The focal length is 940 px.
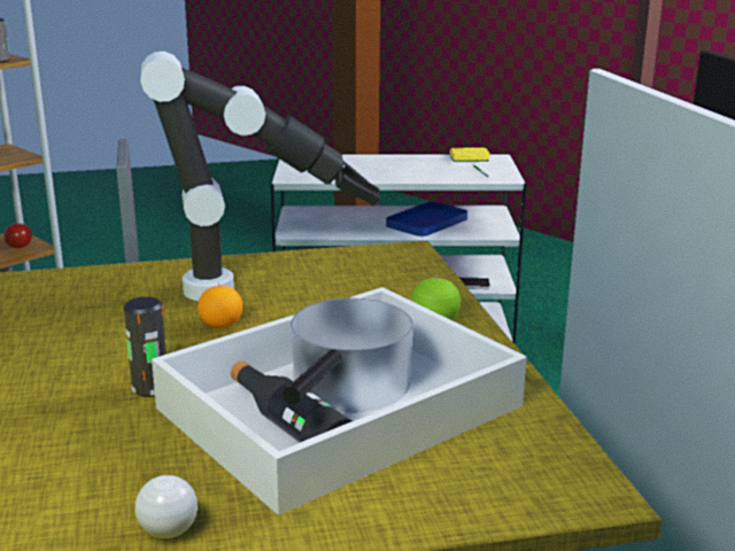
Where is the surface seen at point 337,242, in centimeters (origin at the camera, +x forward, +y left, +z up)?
(254.7, 8.2, 8.8)

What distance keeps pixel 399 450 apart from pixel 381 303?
276mm

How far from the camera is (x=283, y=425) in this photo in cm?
118.8

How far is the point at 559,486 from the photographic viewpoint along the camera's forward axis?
1.125 m

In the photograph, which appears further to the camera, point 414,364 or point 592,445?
point 414,364

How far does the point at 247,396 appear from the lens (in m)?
1.307

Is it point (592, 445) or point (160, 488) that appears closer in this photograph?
point (160, 488)

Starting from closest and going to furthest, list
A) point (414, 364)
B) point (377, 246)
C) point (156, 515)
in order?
point (156, 515) < point (414, 364) < point (377, 246)

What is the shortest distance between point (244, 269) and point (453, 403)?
672mm

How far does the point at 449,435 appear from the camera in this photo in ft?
3.991

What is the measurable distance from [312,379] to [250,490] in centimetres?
14.9

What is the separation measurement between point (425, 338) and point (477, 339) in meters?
0.112

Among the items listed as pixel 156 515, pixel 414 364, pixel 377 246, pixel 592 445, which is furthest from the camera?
pixel 377 246

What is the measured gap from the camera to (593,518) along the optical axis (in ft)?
3.507

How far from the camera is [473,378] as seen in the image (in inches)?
47.74

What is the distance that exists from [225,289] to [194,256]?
0.452ft

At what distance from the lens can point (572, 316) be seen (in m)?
2.032

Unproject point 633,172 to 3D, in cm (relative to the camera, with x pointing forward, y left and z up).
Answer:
(172.7, -47.9, 18.5)

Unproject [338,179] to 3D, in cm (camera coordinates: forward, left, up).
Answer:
(158.6, 4.9, 16.1)

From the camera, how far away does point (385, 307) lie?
4.508 feet

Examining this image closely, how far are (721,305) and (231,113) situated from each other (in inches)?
32.75

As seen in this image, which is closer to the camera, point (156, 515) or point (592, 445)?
point (156, 515)

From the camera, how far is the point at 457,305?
1.510 meters
